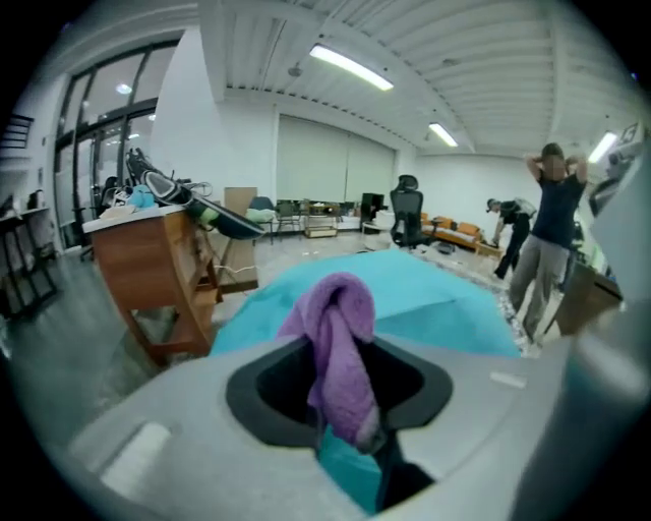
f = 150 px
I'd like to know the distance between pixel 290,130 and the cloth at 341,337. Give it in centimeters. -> 376 cm.
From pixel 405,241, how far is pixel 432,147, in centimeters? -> 434 cm.
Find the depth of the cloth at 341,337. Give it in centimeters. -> 8 cm.
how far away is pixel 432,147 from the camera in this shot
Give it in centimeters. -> 366 cm.
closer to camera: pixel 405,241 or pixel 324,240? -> Pixel 405,241.
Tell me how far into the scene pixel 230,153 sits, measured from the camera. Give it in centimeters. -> 214 cm.
